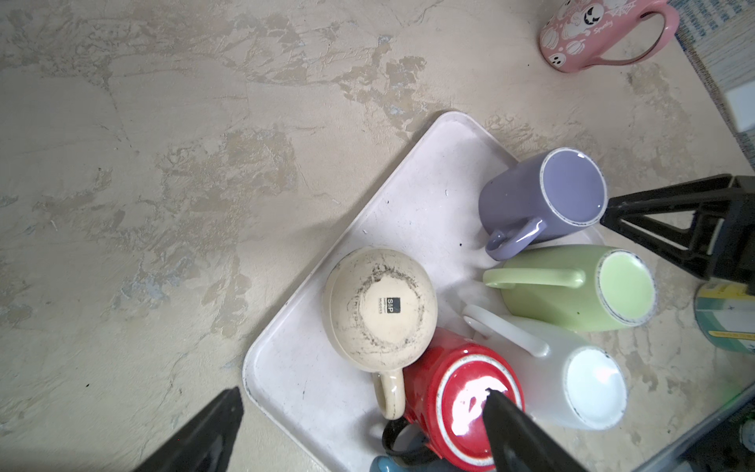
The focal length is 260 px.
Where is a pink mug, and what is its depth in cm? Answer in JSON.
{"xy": [588, 25], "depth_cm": 33.2}
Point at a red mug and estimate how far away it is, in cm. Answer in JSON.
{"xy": [449, 379], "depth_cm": 19.6}
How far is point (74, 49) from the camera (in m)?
0.30
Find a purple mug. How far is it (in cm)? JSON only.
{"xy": [546, 199], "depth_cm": 24.0}
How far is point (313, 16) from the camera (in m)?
0.35
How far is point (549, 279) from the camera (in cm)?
23.3
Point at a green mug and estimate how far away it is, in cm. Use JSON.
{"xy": [586, 287], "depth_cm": 21.8}
